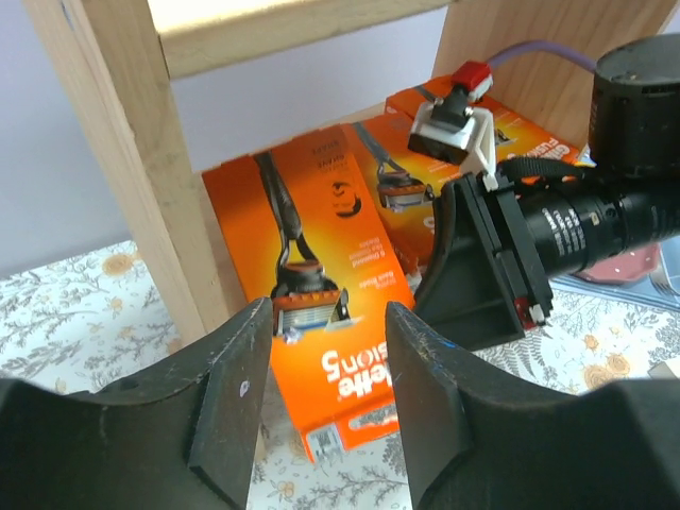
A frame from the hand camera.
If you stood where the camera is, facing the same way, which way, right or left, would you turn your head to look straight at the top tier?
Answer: Left
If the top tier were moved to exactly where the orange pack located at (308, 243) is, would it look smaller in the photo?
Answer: Yes
